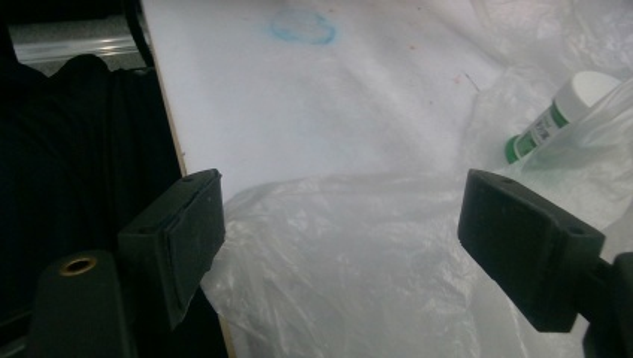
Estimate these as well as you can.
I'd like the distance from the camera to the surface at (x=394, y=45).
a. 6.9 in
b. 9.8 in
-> b. 9.8 in
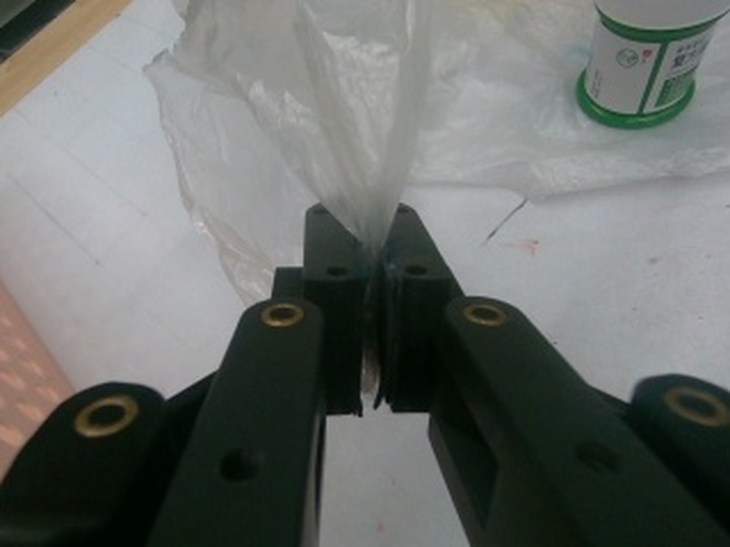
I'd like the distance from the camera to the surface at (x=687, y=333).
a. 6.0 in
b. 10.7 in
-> a. 6.0 in
